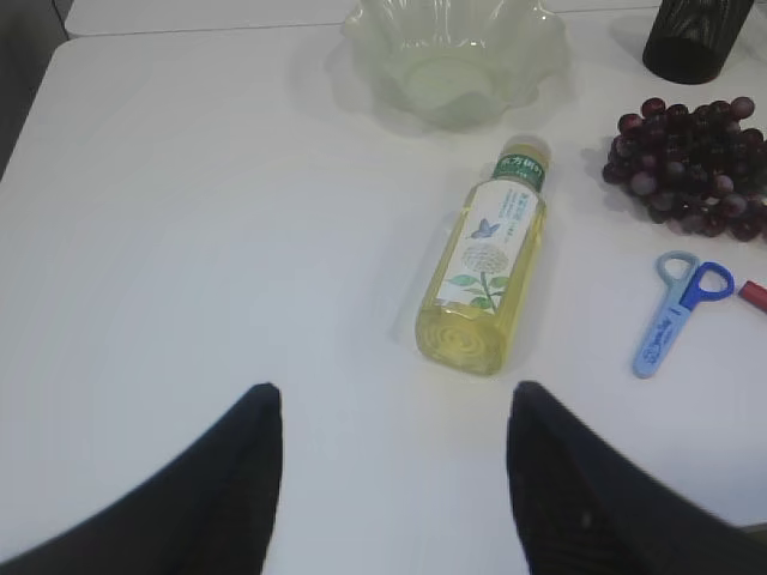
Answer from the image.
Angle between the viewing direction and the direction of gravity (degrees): 37 degrees
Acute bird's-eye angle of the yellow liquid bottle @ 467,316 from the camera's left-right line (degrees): 69 degrees
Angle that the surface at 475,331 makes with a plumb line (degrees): 7 degrees
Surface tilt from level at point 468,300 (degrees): 6 degrees
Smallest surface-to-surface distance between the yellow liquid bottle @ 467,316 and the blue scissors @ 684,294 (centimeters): 8.3 cm
